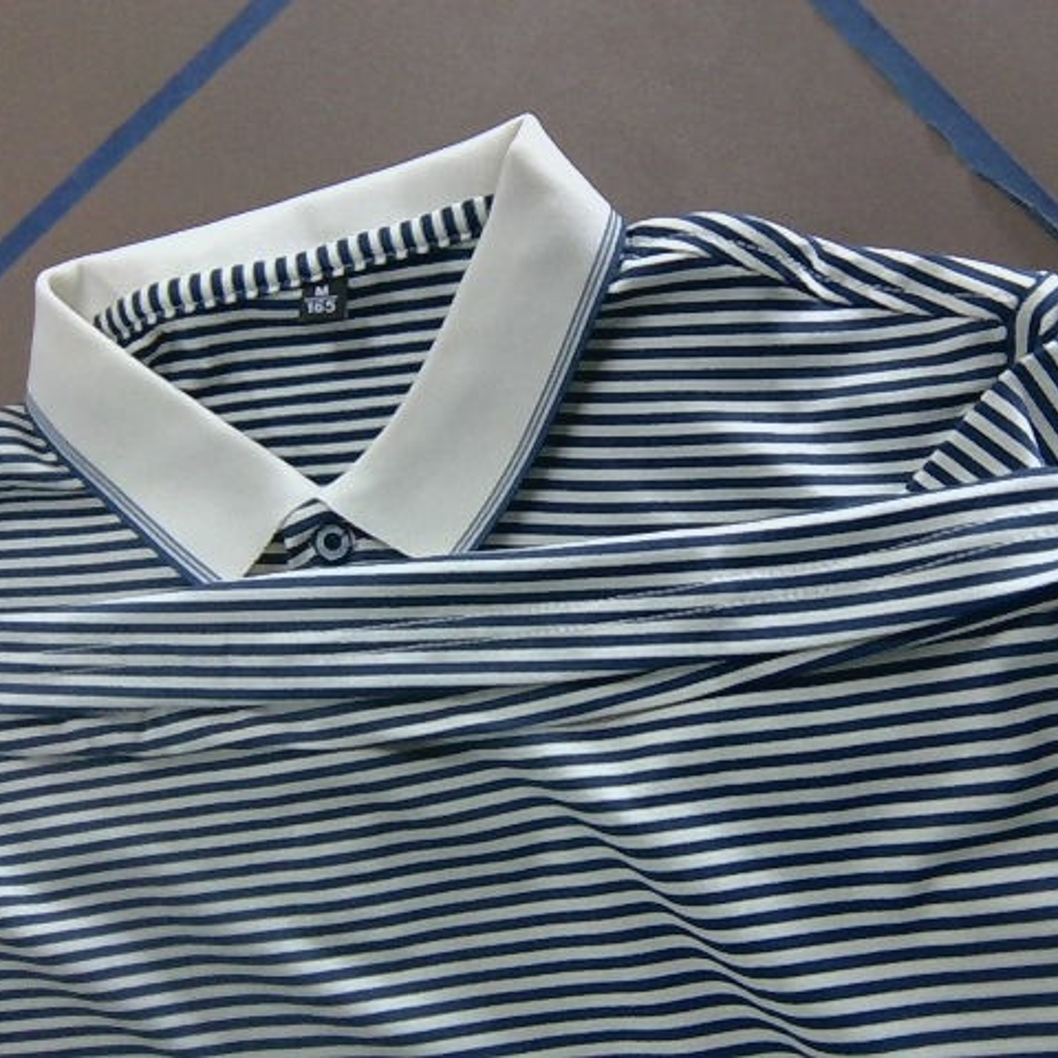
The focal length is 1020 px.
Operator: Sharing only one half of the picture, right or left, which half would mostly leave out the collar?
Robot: right
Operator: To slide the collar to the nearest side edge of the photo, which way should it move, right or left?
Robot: left
